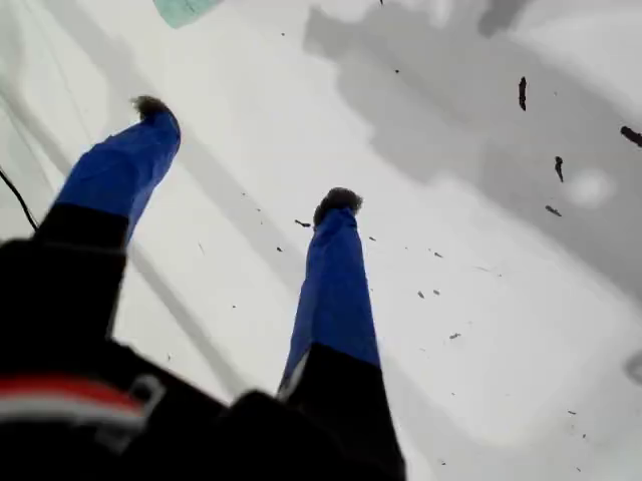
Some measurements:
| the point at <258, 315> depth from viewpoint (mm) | 344 |
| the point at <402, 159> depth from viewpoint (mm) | 215 |
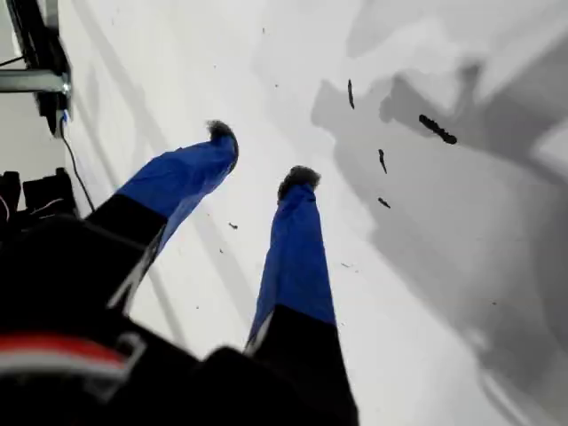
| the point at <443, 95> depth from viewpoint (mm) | 137 |
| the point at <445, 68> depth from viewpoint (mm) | 134 |
